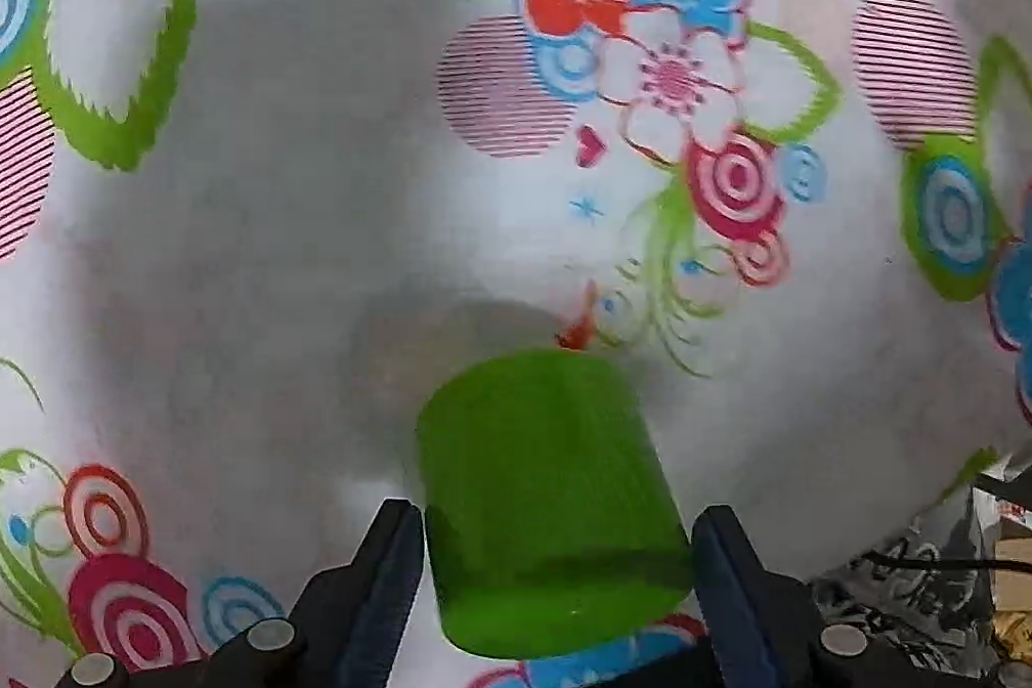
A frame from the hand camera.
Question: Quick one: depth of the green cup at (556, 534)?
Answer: Depth: 103 mm.

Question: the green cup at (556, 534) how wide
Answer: Maybe 46 mm.

